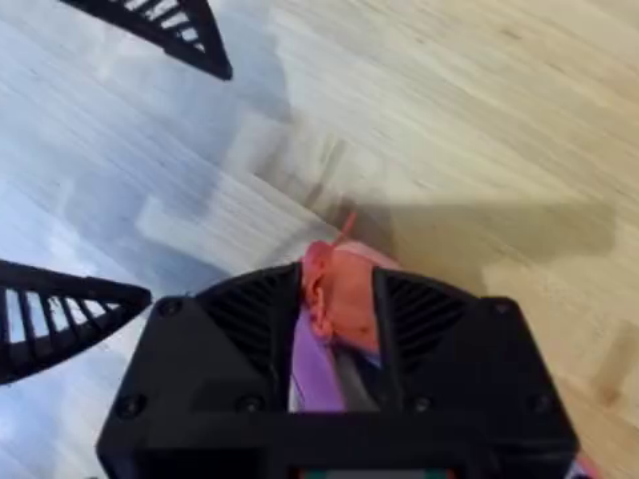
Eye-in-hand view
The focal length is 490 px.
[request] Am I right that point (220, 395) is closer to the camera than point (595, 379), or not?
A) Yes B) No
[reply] A
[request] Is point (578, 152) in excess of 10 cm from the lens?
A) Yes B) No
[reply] A
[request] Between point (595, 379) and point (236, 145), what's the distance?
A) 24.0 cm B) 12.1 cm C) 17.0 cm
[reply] A
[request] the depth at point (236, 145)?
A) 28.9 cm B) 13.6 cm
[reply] A
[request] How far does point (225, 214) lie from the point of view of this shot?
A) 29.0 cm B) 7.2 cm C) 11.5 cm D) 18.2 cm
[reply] A
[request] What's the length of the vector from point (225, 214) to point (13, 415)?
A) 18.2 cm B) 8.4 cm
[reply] A
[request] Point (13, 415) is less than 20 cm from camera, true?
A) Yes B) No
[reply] B
